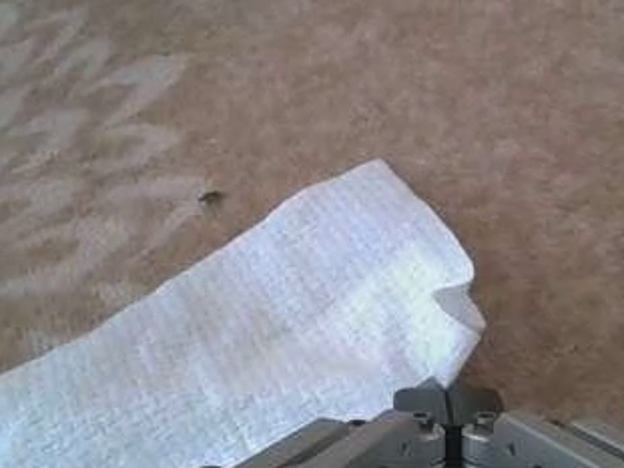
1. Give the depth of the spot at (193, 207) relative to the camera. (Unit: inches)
I'd say 12.4 inches.
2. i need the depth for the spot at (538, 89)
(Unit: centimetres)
The spot at (538, 89) sits about 29.7 centimetres away.
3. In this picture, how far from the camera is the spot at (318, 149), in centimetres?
The spot at (318, 149) sits about 31.4 centimetres away.
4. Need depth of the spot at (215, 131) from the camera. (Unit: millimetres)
Around 342 millimetres.
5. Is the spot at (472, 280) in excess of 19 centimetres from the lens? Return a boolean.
true
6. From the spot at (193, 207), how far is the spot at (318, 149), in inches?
Around 2.1 inches.
